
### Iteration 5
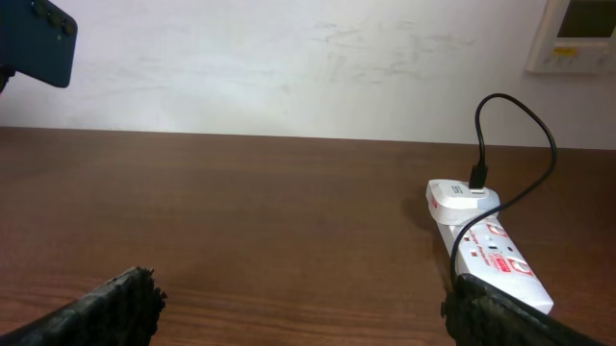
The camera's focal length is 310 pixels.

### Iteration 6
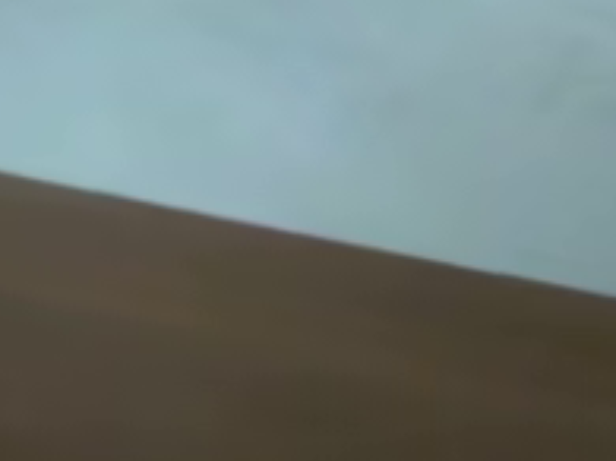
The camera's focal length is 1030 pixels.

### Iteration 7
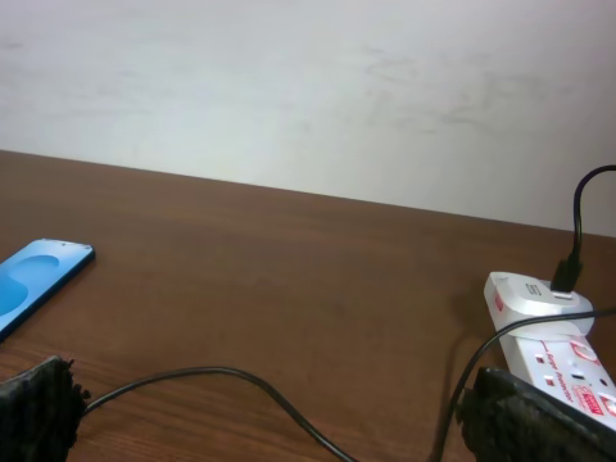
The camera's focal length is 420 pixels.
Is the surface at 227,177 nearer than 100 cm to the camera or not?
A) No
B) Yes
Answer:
B) Yes
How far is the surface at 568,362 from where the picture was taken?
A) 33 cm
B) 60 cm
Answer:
A) 33 cm
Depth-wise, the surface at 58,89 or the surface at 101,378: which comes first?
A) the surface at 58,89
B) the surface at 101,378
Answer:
B) the surface at 101,378
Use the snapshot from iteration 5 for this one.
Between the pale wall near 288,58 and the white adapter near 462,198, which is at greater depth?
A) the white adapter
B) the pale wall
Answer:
B) the pale wall
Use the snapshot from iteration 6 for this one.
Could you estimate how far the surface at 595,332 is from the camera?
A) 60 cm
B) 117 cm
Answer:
A) 60 cm
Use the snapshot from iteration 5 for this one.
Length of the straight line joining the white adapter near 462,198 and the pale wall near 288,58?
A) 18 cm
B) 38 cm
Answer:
B) 38 cm
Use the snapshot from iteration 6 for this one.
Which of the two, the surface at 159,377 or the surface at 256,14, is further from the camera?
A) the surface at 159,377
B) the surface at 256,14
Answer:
B) the surface at 256,14
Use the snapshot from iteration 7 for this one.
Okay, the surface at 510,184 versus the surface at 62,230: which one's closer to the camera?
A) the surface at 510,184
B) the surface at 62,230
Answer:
B) the surface at 62,230
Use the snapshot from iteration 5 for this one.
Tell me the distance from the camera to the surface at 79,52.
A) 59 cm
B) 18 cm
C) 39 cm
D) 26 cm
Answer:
A) 59 cm
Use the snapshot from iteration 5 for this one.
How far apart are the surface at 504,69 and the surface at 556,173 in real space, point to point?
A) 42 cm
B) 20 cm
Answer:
B) 20 cm
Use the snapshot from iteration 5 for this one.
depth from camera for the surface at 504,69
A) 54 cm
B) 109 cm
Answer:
A) 54 cm
